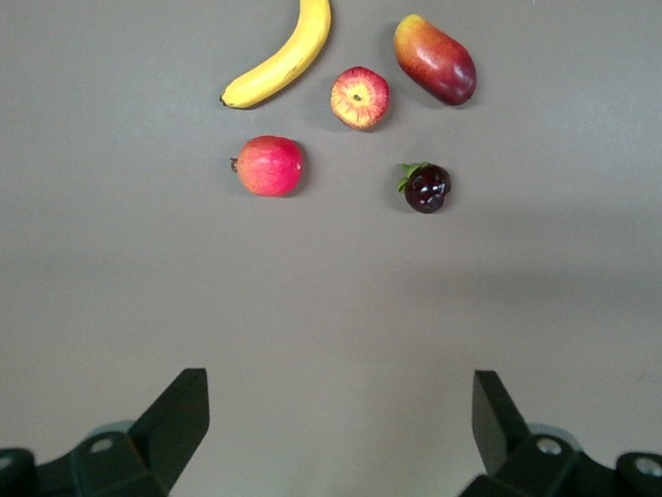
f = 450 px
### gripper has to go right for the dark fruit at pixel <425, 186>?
Yes

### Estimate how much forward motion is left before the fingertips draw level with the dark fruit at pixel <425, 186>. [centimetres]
38.7 cm

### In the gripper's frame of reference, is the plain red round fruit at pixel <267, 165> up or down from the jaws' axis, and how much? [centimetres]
9.8 cm up

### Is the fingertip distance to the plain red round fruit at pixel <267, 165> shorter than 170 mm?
No

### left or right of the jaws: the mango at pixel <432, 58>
Right

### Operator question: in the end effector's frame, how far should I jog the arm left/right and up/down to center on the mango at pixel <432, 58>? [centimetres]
8.3 cm right, 22.0 cm up

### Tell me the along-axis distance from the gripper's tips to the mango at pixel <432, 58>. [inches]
14.7 in

